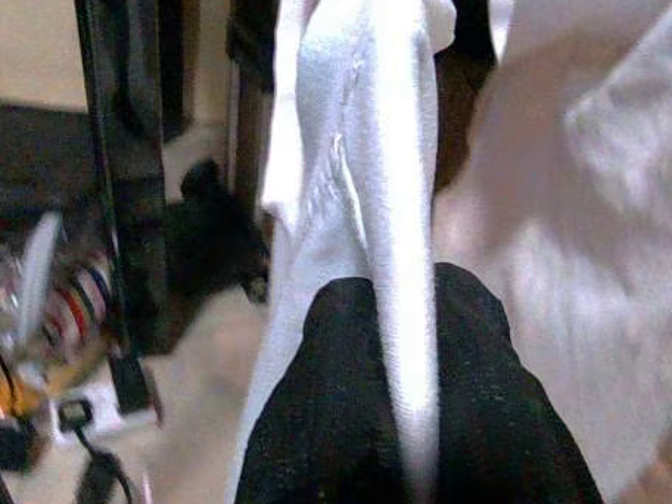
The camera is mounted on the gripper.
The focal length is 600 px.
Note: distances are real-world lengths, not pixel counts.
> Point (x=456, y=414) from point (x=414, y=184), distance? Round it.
3 centimetres
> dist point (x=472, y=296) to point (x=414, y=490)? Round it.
3 centimetres
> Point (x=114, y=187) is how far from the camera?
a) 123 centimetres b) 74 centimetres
b) 74 centimetres
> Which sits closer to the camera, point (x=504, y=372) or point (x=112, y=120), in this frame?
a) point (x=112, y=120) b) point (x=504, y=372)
b) point (x=504, y=372)
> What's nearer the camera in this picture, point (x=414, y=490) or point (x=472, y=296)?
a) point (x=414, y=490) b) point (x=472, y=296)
a) point (x=414, y=490)
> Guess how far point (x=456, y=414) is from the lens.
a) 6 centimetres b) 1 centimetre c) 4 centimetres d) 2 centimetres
a) 6 centimetres
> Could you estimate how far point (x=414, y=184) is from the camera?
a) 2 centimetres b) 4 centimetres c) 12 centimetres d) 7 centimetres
d) 7 centimetres
